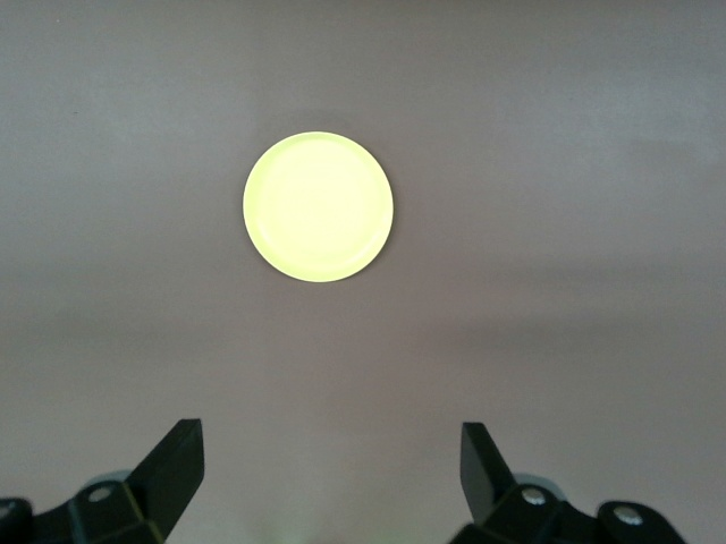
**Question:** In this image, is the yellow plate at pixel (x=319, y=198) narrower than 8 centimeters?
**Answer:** no

